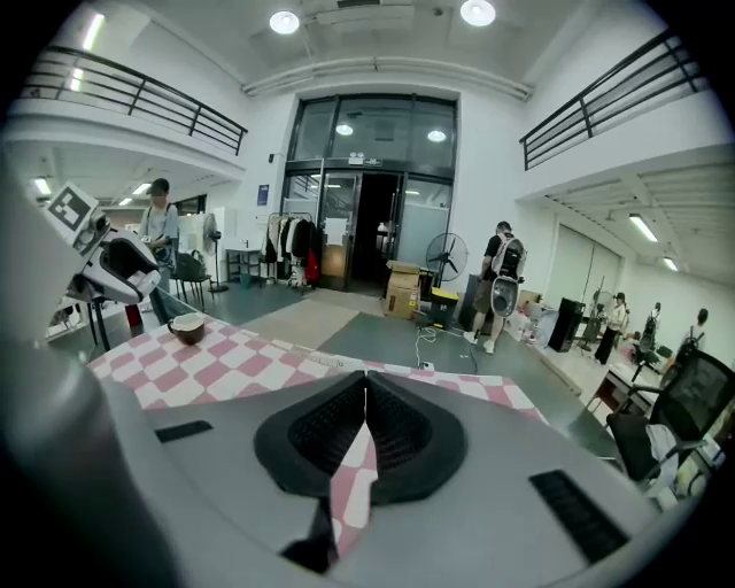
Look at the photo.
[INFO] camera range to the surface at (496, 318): 190.9 cm.
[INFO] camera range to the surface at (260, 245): 348.3 cm.
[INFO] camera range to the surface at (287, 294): 321.2 cm.
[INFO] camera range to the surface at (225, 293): 277.6 cm.
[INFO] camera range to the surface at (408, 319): 270.8 cm.
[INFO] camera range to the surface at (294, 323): 218.8 cm.
